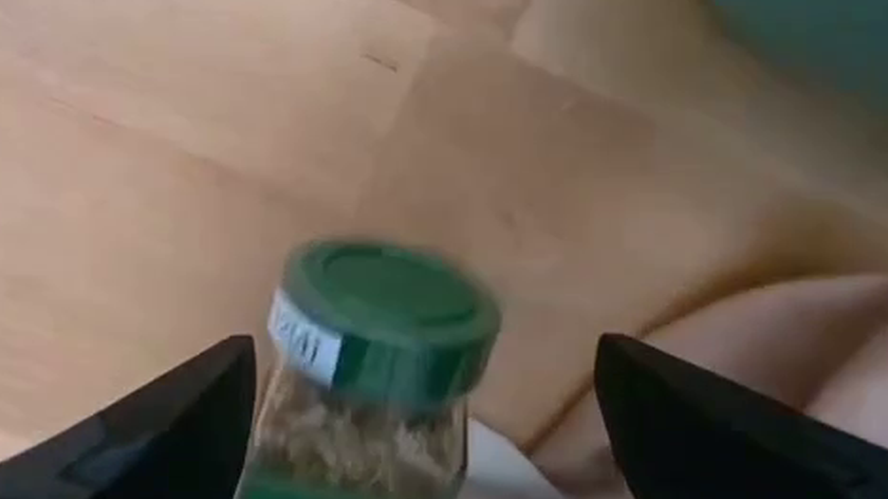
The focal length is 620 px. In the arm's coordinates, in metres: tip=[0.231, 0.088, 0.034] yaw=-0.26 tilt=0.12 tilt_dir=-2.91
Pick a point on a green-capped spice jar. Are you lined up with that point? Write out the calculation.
Green-capped spice jar: at (384, 323)
Going straight down, the gripper lands at: (437, 359)
Gap right in the image ≈ -0.010 m
Gap up in the image ≈ 0.007 m
Image right, in the arm's axes = (cos(yaw), sin(yaw)) = (cos(-0.26), sin(-0.26)) = (0.966, -0.257)
Image up, in the arm's axes = (-sin(yaw), cos(yaw)) = (0.257, 0.966)
Move = gap right * image right + gap up * image up = -0.010 * (0.966, -0.257) + 0.007 * (0.257, 0.966) = (-0.008, 0.009) m
Target = tip + move = (0.231, 0.088) + (-0.008, 0.009) = (0.223, 0.097) m
Length of the move = sqrt((-0.008)^2 + 0.009^2) = 0.012 m
Lined up (within 0.02 m)? 0.012 < 0.02, so yes
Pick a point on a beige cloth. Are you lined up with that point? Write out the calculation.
Beige cloth: at (856, 348)
Going straight down, the gripper lands at: (437, 359)
Gap right in the image ≈ 0.085 m
Gap up in the image ≈ -0.006 m
Image right, in the arm's axes = (cos(yaw), sin(yaw)) = (cos(-0.26), sin(-0.26)) = (0.966, -0.257)
Image up, in the arm's axes = (-sin(yaw), cos(yaw)) = (0.257, 0.966)
Move = gap right * image right + gap up * image up = 0.085 * (0.966, -0.257) + (-0.006) * (0.257, 0.966) = (0.081, -0.028) m
Target = tip + move = (0.231, 0.088) + (0.081, -0.028) = (0.312, 0.060) m
Length of the move = sqrt(0.081^2 + (-0.028)^2) = 0.086 m
Lined up (within 0.02 m)? 0.086 >= 0.02, so no
